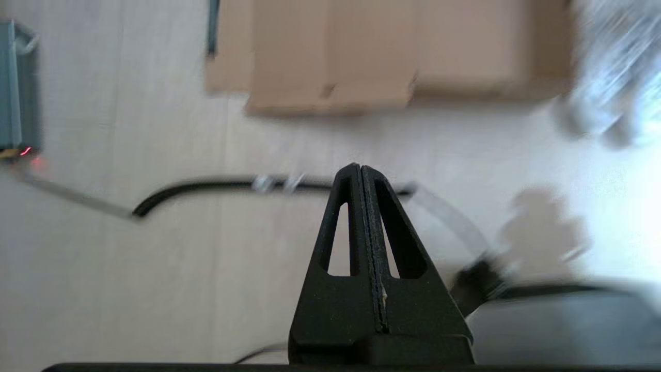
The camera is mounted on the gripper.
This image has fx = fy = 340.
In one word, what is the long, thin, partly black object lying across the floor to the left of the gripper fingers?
Cable

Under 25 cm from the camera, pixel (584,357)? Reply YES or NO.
NO.

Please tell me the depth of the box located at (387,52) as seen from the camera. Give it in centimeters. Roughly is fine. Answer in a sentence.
The depth of the box located at (387,52) is 57 cm.

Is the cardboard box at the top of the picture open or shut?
It is open.

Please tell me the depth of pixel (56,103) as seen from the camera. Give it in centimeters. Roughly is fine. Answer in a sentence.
Pixel (56,103) is at a depth of 62 cm.

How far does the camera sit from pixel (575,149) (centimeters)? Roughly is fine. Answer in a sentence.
The scene depth at pixel (575,149) is 71 cm.

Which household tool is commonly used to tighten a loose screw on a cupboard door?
A screwdriver

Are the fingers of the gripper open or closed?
They are closed.

